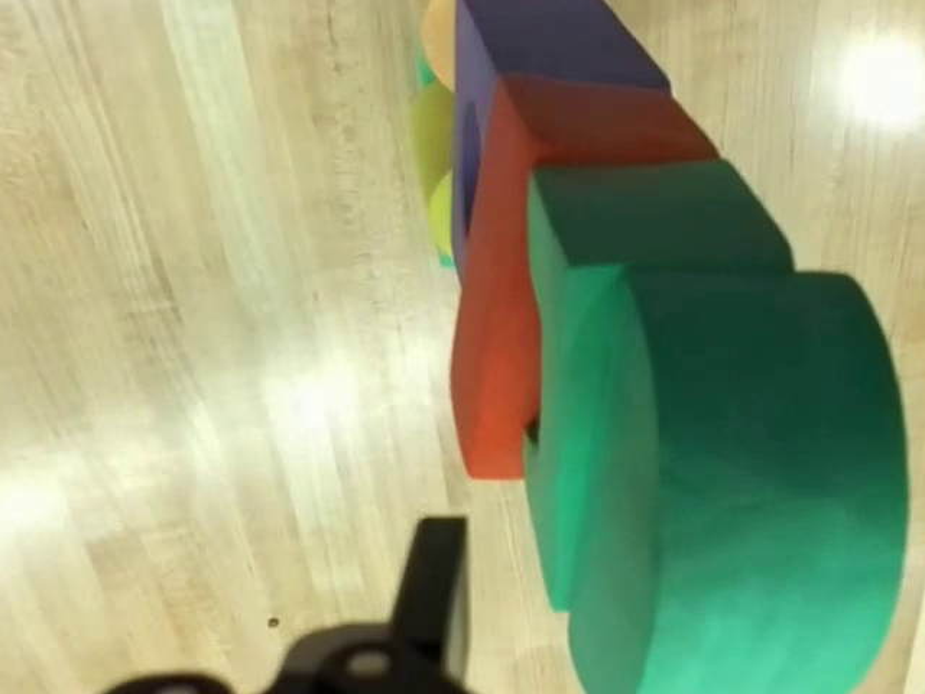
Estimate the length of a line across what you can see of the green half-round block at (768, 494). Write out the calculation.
Real size ≈ 4.9 cm
Endpoints: (590, 491), (906, 498)
Apparent size = √((906 - 590)² + (498 - 491)²) = 316 px
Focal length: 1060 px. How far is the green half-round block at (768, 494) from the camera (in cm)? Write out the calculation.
Depth = focal length · real size / apparent size = 1060 · 4.9 / 316 = 16.4 cm
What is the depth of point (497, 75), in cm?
22.5
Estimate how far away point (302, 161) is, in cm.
45.2
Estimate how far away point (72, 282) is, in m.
0.461
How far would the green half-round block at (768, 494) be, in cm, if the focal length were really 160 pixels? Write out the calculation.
Depth = focal length · real size / apparent size = 160 · 4.9 / 316 = 2.5 cm
